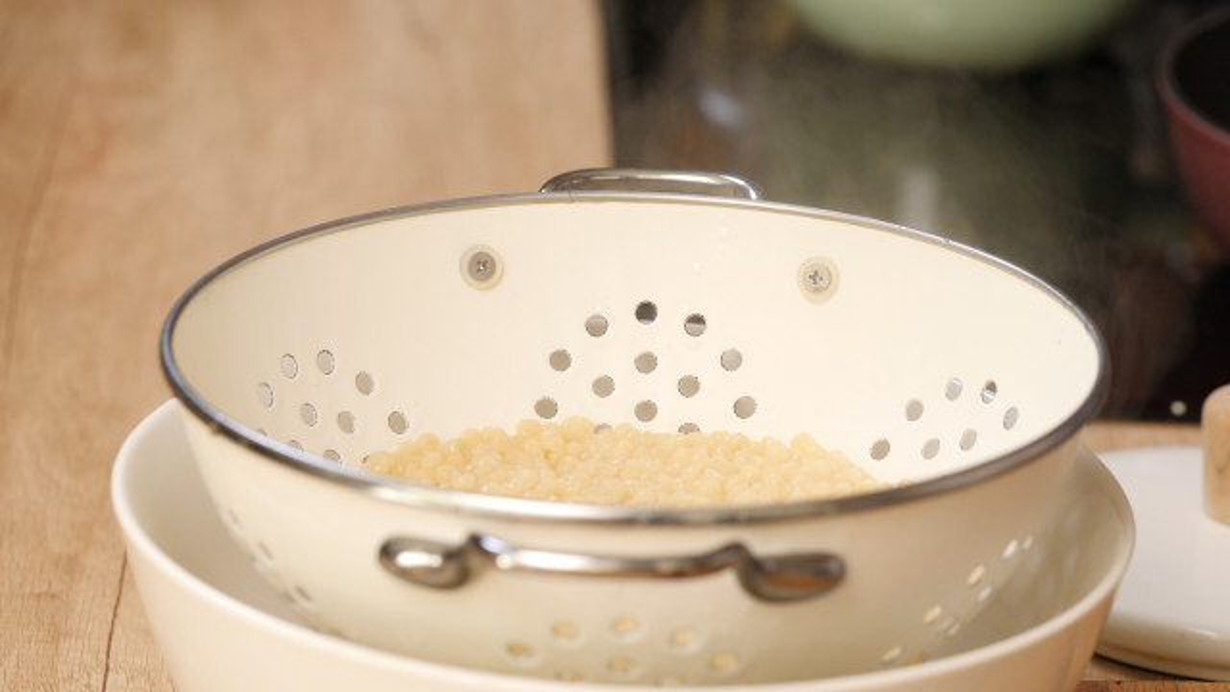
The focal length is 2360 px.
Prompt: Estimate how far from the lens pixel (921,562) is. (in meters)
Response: Around 0.543 m.

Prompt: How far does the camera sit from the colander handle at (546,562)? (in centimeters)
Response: Roughly 51.3 cm from the viewpoint.

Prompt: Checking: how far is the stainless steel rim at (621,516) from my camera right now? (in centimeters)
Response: The depth is 50.6 cm.

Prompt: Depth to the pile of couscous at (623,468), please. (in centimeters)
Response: I'd estimate 67.7 cm.

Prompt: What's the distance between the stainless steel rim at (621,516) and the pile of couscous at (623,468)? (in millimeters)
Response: Approximately 171 mm.

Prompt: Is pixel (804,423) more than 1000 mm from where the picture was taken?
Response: No.

